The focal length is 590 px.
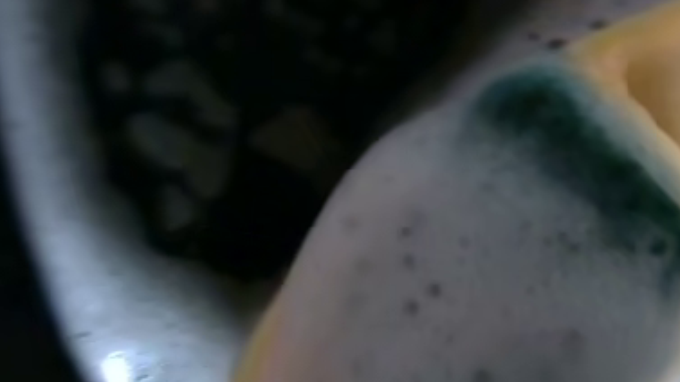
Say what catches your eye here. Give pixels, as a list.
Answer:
- foamy sponge (522, 314)

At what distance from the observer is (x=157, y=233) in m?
0.098

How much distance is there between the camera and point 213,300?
0.099 meters

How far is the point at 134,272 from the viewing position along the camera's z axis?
0.326ft

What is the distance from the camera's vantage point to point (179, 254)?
0.098 metres

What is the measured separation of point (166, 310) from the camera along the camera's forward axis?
0.101 metres
